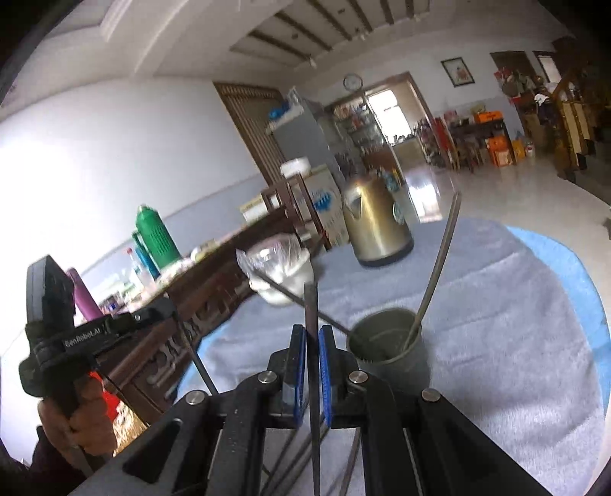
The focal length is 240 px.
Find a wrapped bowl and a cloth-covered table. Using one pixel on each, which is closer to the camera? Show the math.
Wrapped bowl: at (284, 275), depth ~ 54.5 cm
Cloth-covered table: at (497, 289), depth ~ 28.6 cm
Comparison: 28.6 < 54.5
Closer: cloth-covered table
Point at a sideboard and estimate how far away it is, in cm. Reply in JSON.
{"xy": [214, 282], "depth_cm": 69.5}
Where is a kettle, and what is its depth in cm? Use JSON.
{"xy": [375, 226], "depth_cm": 50.4}
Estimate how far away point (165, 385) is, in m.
0.491
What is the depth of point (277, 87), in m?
3.265
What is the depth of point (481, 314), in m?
0.270
